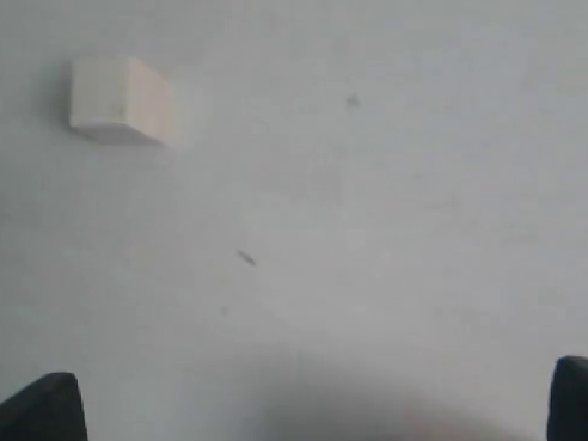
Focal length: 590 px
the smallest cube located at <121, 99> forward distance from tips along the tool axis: 25.4 centimeters
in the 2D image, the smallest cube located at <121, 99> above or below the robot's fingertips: above
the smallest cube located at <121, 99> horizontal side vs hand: left
